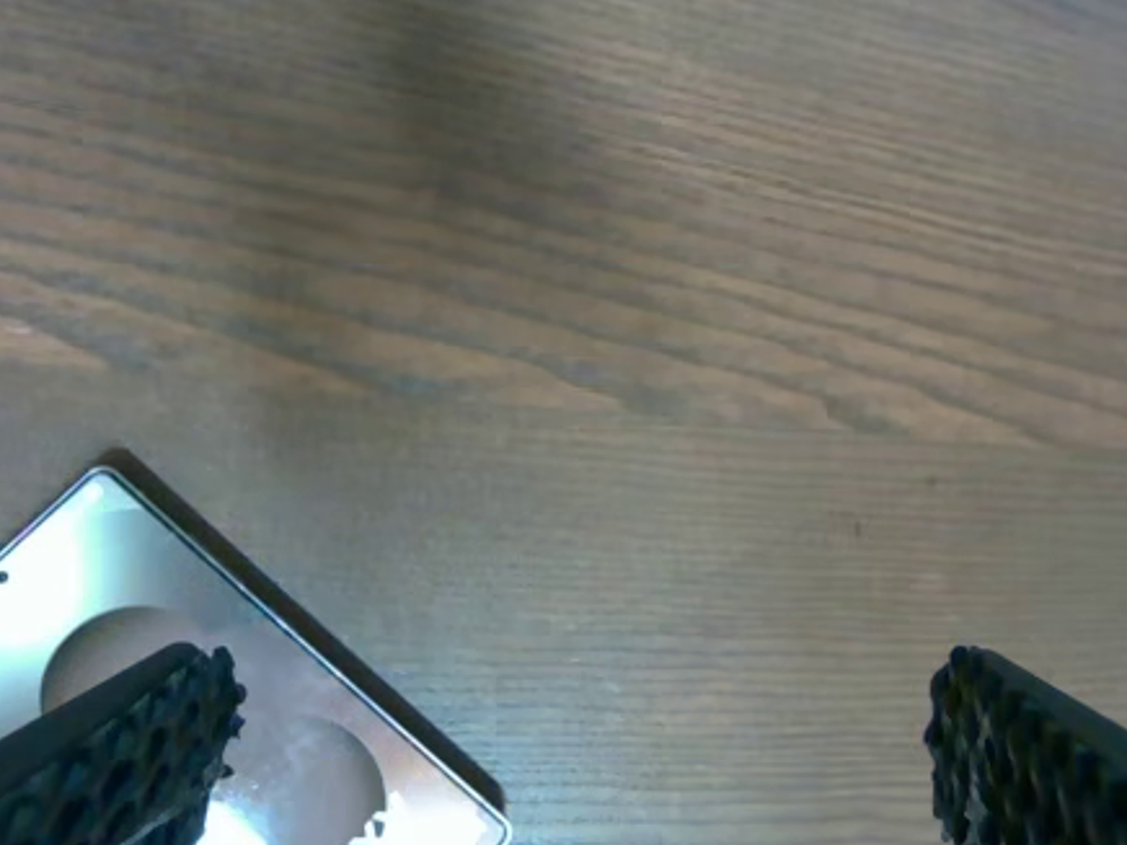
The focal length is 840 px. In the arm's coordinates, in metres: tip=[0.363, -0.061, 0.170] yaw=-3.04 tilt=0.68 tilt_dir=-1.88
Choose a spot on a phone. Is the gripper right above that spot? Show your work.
Phone: at (117, 580)
Going straight down, the gripper lands at: (405, 591)
Gap right in the image: about -0.079 m
Gap up in the image: about 0.003 m
Image right, in the arm's axes = (cos(yaw), sin(yaw)) = (cos(-3.04), sin(-3.04)) = (-0.995, -0.101)
Image up, in the arm's axes = (-sin(yaw), cos(yaw)) = (0.101, -0.995)
Move = gap right * image right + gap up * image up = -0.079 * (-0.995, -0.101) + 0.003 * (0.101, -0.995) = (0.079, 0.005) m
Target = tip + move = (0.363, -0.061) + (0.079, 0.005) = (0.442, -0.056) m
Distance to move = sqrt(0.079^2 + 0.005^2) = 0.079 m
Lined up (within 0.02 m)? 0.079 >= 0.02, so no
